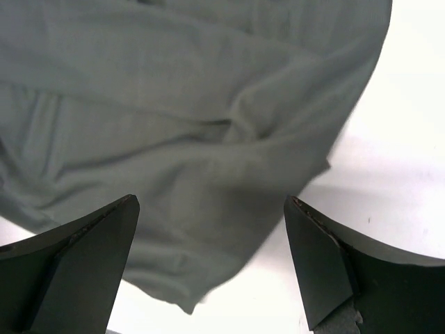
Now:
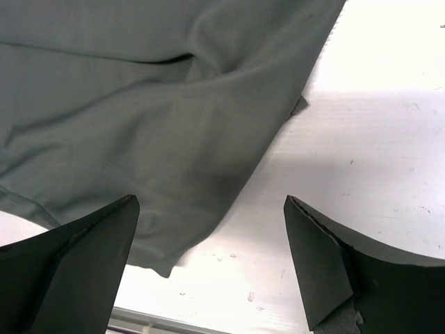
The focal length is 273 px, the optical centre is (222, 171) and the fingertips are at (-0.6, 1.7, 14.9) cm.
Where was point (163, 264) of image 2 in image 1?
[188, 301]
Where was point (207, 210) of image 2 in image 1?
[232, 254]
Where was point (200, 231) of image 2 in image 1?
[224, 273]
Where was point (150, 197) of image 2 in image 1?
[183, 238]
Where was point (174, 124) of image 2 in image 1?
[209, 176]
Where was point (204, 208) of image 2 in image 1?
[230, 252]
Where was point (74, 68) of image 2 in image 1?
[125, 120]
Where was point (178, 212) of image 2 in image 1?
[206, 254]
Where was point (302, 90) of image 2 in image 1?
[326, 155]
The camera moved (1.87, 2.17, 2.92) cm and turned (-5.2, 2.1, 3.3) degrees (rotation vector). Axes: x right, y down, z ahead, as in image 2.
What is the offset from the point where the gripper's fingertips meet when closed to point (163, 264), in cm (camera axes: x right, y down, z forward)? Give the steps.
In image 1: (188, 301)
Lens distortion: small
With the camera's turn undone = (188, 301) rotated by (5.2, -2.1, -3.3) degrees = (186, 274)
Shift in x = 186 - 163 = 23 px
Pixels from centre = 186 - 222 = -36 px
Depth = (focal length * move right - pixels from centre * move ahead) / shift = (273 * 1.87 - (-36) * 2.92) / 23 = (510.51 - (-105.12)) / 23 = 615.63 / 23 = 26.8 cm
Right of the camera = (x - centre x) * depth / focal length = (163 - 222) * 26.8 / 273 = -5.8 cm
Down from the camera = (y - centre y) * depth / focal length = (264 - 171) * 26.8 / 273 = 9.1 cm
Offset = (right, down, depth) - fingertips = (-5.8, 9.1, 26.8) - (-0.6, 1.7, 14.9) = (-5.2, 7.4, 11.9) cm
Is that point where the fingertips would close? no
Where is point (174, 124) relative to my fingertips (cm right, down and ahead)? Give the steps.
In image 1: (209, 176)
Lens distortion: small
With the camera's turn undone = (209, 176) rotated by (5.2, -2.1, -3.3) degrees = (199, 152)
Shift in y = 152 - 124 = 28 px
Pixels from centre = 152 - 171 = -19 px
Depth = (focal length * move down - pixels from centre * move ahead) / shift = (273 * 2.17 - (-19) * 2.92) / 28 = (592.41 - (-55.48)) / 28 = 647.89 / 28 = 23.1 cm
Right of the camera = (x - centre x) * depth / focal length = (174 - 222) * 23.1 / 273 = -4.1 cm
Down from the camera = (y - centre y) * depth / focal length = (124 - 171) * 23.1 / 273 = -4.0 cm
Offset = (right, down, depth) - fingertips = (-4.1, -4.0, 23.1) - (-0.6, 1.7, 14.9) = (-3.5, -5.7, 8.2) cm
Is that point where the fingertips would close? no
